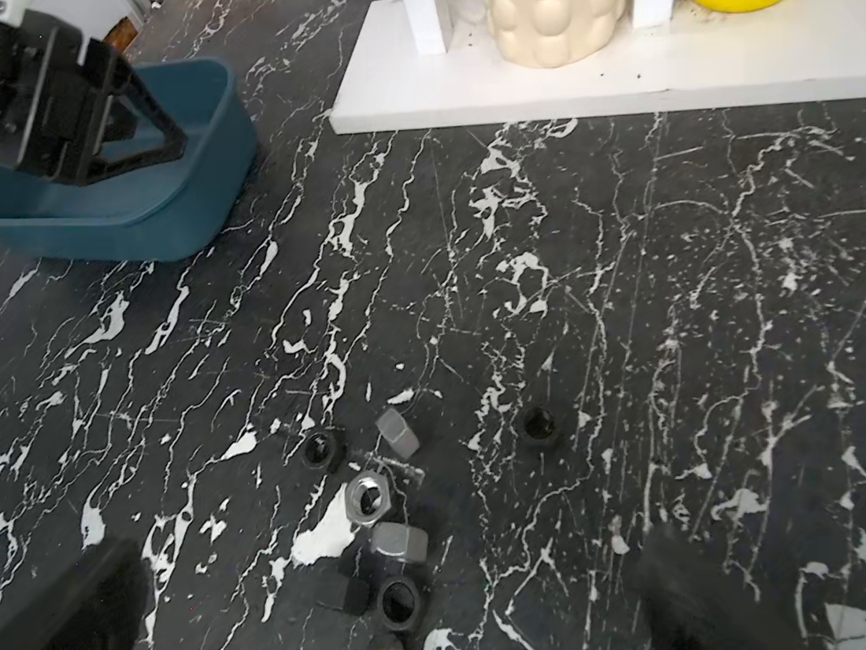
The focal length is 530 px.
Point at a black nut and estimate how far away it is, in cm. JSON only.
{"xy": [397, 603], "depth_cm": 24.5}
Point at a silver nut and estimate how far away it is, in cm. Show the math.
Position in the image: (397, 540)
Endpoints: (372, 534), (426, 550)
Apparent span = √((426 - 372)² + (550 - 534)²) = 56 px
True span ≈ 2.6 cm
Depth = focal length × true span / apparent span = 530 × 2.6 / 56 = 24.6 cm
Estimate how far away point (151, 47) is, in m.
0.63
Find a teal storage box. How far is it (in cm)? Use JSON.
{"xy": [156, 212], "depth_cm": 36.6}
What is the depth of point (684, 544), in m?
0.23
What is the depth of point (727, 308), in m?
0.27
